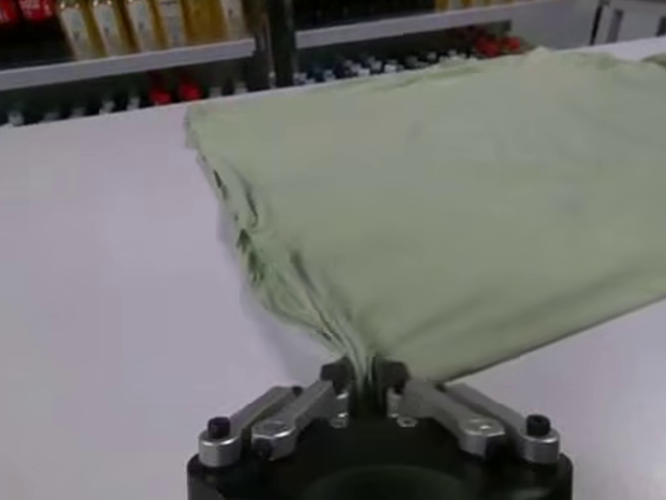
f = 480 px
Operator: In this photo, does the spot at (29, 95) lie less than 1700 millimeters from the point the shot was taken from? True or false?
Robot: true
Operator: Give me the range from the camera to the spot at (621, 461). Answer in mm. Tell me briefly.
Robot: From where the picture was taken, the spot at (621, 461) is about 201 millimeters away.
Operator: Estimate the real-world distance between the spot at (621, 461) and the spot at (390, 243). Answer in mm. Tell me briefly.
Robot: distance from the spot at (621, 461) to the spot at (390, 243) is roughly 175 millimeters
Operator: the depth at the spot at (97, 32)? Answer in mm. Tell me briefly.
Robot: From the lens, the spot at (97, 32) is about 1139 millimeters away.
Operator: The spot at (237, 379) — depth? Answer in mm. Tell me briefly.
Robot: Seen from the camera, the spot at (237, 379) lies at a depth of 251 millimeters.
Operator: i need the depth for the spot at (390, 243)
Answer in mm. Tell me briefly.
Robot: From where the picture was taken, the spot at (390, 243) is about 323 millimeters away.
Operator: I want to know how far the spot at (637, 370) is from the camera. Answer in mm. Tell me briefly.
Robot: The spot at (637, 370) has a depth from the camera of 238 millimeters.
